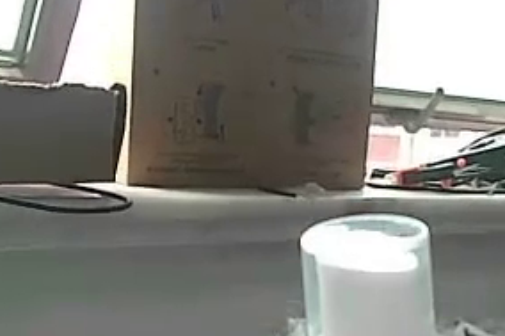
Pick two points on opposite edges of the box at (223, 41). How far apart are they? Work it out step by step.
Real size ≈ 19.6 cm
Edges: (114, 34), (373, 52)
Size in the image = √((373 - 114)² + (52 - 34)²) = 260 px
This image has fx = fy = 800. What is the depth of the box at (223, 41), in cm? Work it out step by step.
Distance from the camera = focal length × real size / size in the image = 800 × 19.6 / 260 = 60.3 cm
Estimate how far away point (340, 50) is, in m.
0.619
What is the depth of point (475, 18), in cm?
128.0
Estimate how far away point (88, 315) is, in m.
0.467
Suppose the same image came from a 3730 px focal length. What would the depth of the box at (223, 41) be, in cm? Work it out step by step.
Distance from the camera = focal length × real size / size in the image = 3730 × 19.6 / 260 = 281.2 cm
